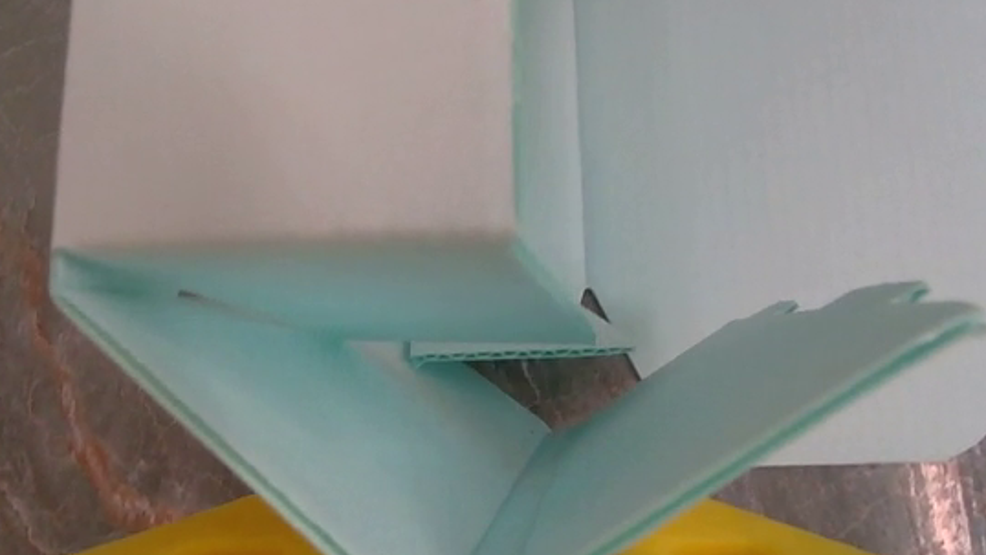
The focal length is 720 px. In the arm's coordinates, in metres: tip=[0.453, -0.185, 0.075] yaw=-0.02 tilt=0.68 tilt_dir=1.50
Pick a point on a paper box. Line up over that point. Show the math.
Paper box: pixel (347, 174)
Going straight down, the gripper lands at: (474, 499)
Error right in the image ~ -0.011 m
Error up in the image ~ 0.031 m
Image right, in the arm's axes = (cos(yaw), sin(yaw)) = (cos(-0.02), sin(-0.02)) = (1.000, -0.020)
Image up, in the arm's axes = (-sin(yaw), cos(yaw)) = (0.020, 1.000)
Move = error right * image right + error up * image up = -0.011 * (1.000, -0.020) + 0.031 * (0.020, 1.000) = (-0.010, 0.031) m
Target = tip + move = (0.453, -0.185) + (-0.010, 0.031) = (0.443, -0.154) m
Distance to move = sqrt((-0.010)**2 + 0.031**2) = 0.033 m
Lined up to begin with (within 0.02 m)? 0.033 >= 0.02, so no
